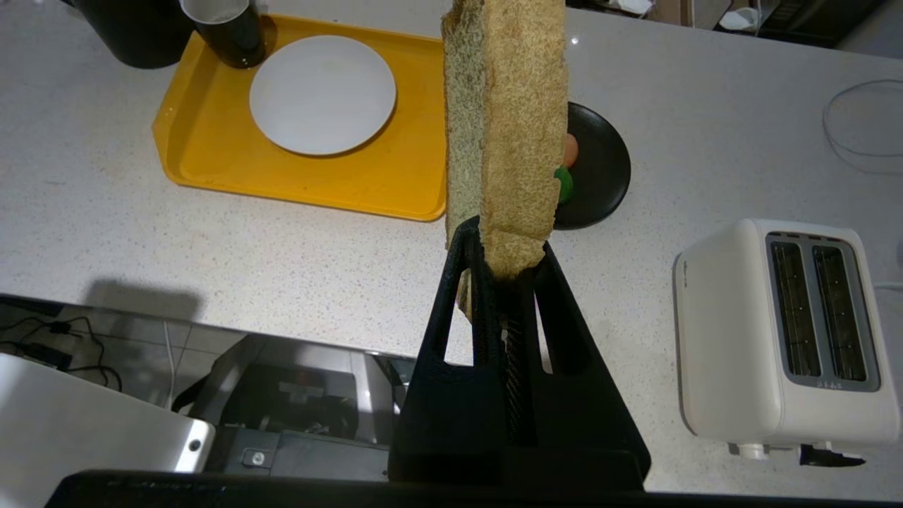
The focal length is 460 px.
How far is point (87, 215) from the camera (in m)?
0.588
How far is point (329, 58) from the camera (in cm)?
67.3
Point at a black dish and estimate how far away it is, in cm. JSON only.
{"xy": [600, 171], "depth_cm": 64.3}
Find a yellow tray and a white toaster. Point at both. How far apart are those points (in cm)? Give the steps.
Yellow tray: pixel (384, 178), depth ≈ 62.7 cm
White toaster: pixel (785, 369), depth ≈ 40.8 cm
Difference across the image ≈ 44.9 cm
Depth difference = 62.7 - 40.8 = 21.9 cm
Total distance = √(difference across the image² + depth difference²) = √(44.9² + 21.9²) = 50.0 cm
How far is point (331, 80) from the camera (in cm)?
66.5
